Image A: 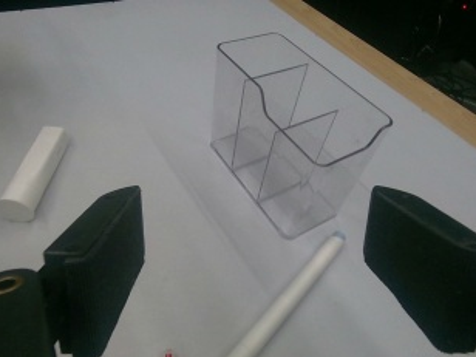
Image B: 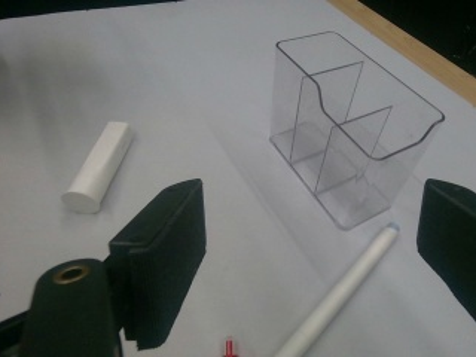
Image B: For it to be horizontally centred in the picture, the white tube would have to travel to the right.
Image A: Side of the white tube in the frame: left.
